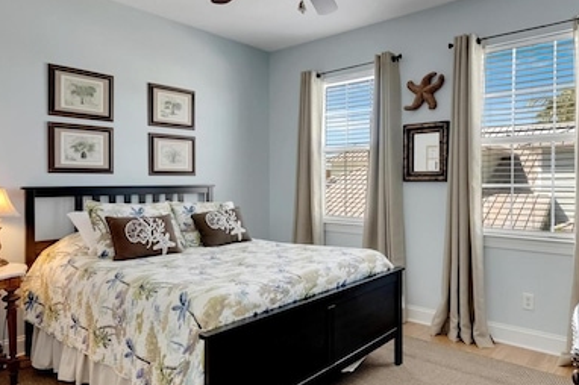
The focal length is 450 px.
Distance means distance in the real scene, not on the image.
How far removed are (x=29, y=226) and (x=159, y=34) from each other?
6.48 ft

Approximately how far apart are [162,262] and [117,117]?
1.62 meters

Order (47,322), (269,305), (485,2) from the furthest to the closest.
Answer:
1. (485,2)
2. (47,322)
3. (269,305)

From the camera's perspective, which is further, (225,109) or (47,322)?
(225,109)

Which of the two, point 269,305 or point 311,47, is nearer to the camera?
point 269,305

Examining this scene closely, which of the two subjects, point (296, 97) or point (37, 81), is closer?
point (37, 81)

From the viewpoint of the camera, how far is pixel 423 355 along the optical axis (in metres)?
3.24

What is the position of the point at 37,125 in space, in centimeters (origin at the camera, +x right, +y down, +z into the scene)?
(-185, -50, 334)

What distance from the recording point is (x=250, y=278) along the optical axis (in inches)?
91.9

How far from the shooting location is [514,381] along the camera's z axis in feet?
9.24

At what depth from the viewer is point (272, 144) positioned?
5113mm

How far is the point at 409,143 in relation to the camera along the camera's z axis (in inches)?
154

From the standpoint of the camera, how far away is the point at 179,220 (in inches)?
138

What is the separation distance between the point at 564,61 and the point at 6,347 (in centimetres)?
446

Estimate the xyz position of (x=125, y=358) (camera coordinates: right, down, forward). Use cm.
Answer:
(-80, 80, 224)

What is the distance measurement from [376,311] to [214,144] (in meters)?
2.47

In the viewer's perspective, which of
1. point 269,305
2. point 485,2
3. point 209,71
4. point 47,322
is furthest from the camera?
point 209,71

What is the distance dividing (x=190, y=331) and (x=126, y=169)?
2312 mm

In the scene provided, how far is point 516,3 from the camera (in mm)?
3316

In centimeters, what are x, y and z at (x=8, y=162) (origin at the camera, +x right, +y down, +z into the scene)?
(-197, -21, 320)

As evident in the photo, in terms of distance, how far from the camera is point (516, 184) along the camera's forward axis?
11.2 feet

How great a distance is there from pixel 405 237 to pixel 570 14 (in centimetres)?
213

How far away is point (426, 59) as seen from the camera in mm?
3814
